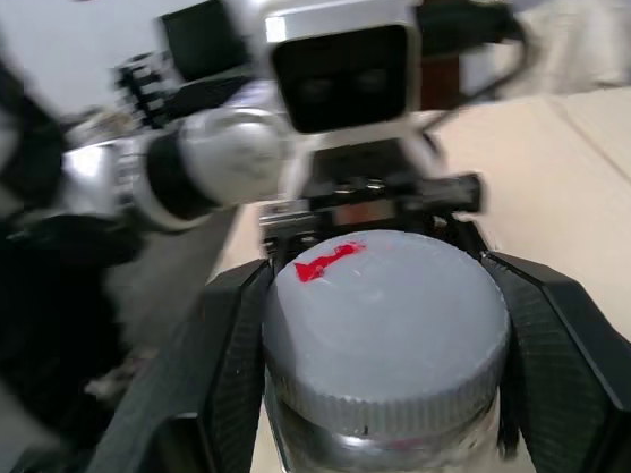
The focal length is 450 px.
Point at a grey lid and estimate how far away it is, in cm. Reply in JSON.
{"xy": [386, 339], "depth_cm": 7.6}
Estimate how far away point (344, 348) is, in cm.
7.5
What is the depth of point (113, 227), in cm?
28.4
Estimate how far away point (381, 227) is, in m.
0.139
